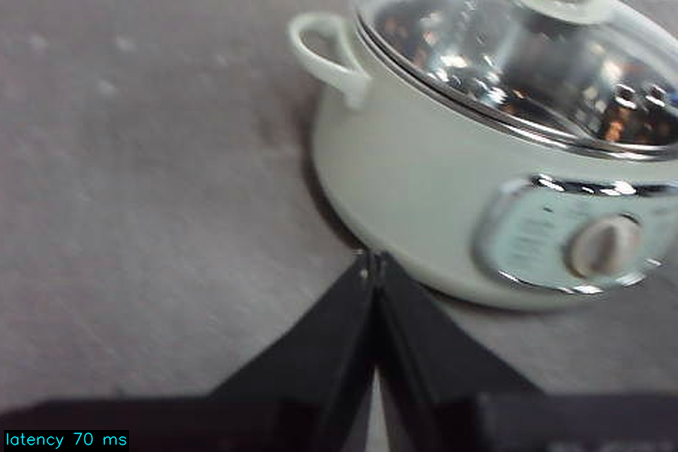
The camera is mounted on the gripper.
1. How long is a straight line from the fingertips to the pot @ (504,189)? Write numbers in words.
Two hundred two millimetres
